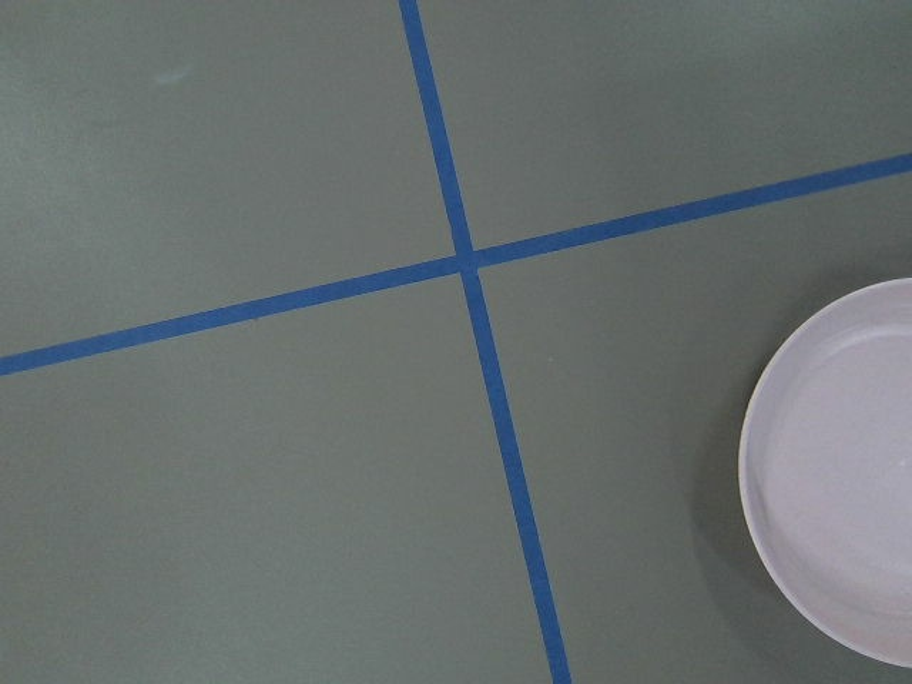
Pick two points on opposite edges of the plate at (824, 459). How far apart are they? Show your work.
Actual size: about 16.6 cm
Edges: (825, 308), (825, 631)
Size in pixels = 631 - 308 = 323 px
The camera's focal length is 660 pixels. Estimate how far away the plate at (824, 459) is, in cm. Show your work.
Distance from the camera = focal length * actual size / size in pixels = 660 * 16.6 / 323 = 33.9 cm
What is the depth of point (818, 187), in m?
0.38
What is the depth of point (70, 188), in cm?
38.6
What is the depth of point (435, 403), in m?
0.38
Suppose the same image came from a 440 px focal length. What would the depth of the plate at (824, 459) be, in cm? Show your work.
Distance from the camera = focal length * actual size / size in pixels = 440 * 16.6 / 323 = 22.6 cm
